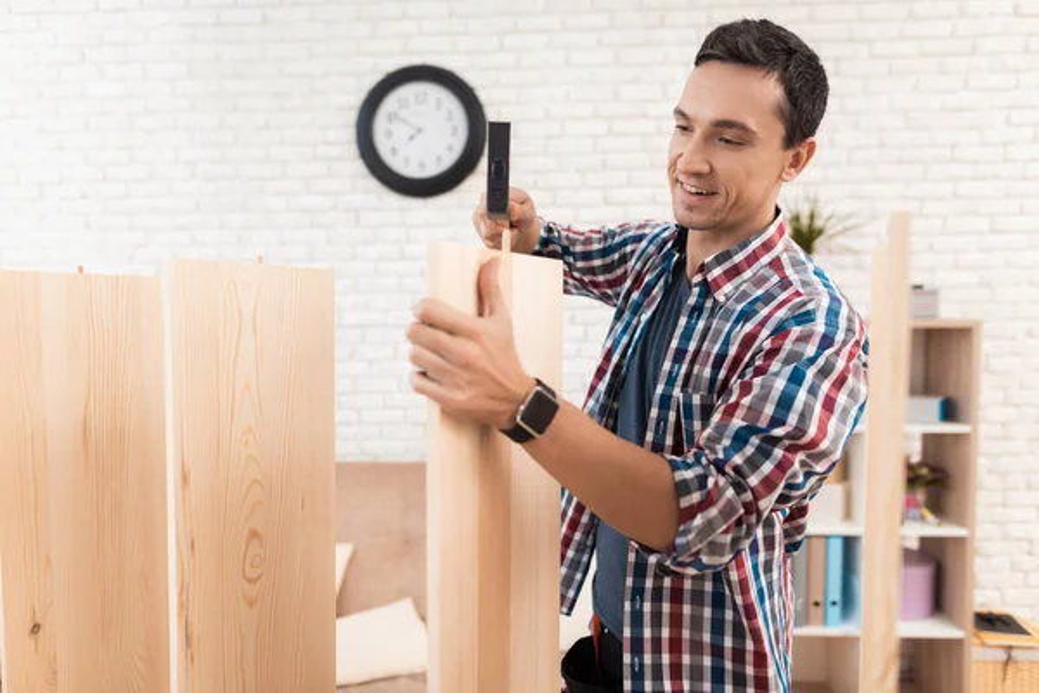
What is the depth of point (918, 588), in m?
2.97
